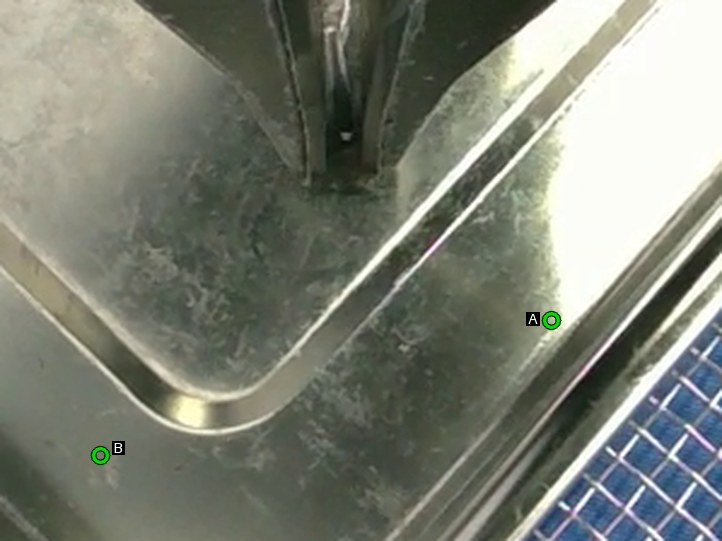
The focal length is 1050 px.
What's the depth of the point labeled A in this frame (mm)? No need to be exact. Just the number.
149

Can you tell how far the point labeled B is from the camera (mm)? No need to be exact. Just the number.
148

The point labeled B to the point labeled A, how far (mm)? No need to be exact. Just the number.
67

